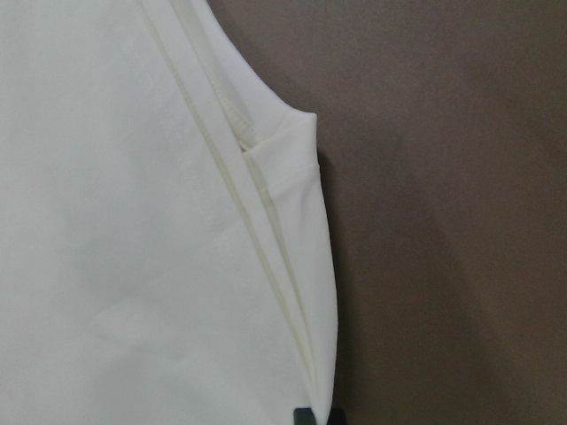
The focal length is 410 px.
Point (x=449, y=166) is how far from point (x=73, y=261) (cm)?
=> 20 centimetres
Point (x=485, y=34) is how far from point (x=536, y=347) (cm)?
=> 13 centimetres
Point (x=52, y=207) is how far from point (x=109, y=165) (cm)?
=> 4 centimetres
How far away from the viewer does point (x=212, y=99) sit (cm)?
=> 20 centimetres
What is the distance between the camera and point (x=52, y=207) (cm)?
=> 23 centimetres
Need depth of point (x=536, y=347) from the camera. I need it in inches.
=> 7 inches
